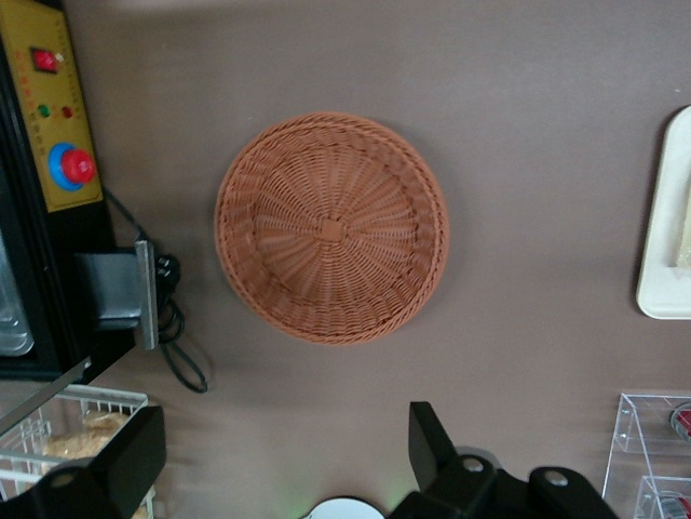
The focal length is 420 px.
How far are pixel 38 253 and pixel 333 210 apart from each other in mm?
351

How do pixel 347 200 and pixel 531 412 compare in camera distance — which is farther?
pixel 531 412

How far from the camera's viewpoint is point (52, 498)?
0.10m

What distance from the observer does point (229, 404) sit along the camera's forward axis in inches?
26.84

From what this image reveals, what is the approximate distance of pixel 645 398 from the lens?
1.938 ft

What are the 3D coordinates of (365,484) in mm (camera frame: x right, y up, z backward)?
(28, -367, -697)

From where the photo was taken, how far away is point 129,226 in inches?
23.64

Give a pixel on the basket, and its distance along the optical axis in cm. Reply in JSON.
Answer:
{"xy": [332, 228], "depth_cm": 55.2}

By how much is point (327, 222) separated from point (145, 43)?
320 millimetres

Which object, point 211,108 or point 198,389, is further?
point 198,389

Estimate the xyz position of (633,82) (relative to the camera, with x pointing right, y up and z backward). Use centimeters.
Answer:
(32.4, 20.7, -47.4)

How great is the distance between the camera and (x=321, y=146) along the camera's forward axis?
0.52 meters

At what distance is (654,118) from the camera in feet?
1.58

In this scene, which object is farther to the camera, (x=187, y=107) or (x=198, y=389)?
(x=198, y=389)

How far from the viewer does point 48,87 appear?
1.602ft

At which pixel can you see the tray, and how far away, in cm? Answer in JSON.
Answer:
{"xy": [661, 248], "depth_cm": 52.1}

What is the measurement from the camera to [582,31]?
0.46 metres

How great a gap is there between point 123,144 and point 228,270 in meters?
0.23

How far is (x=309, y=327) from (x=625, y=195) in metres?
0.43
